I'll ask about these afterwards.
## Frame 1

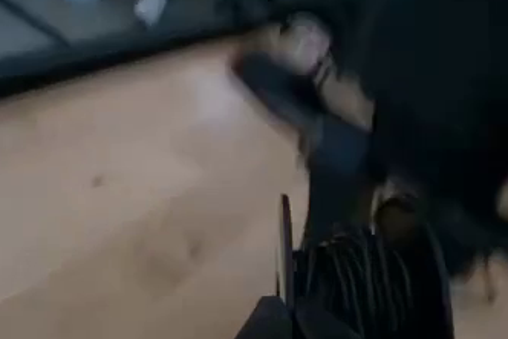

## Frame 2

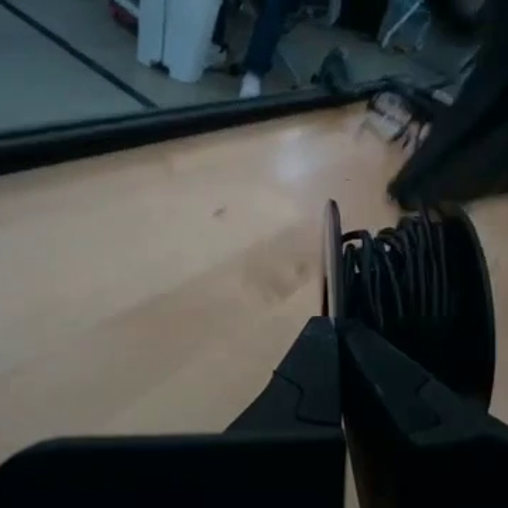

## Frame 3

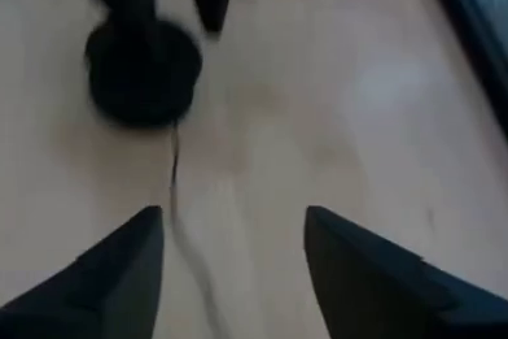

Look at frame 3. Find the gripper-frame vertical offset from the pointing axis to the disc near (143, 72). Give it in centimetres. 1.0 cm up in the wrist view.
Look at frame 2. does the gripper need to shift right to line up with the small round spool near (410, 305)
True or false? true
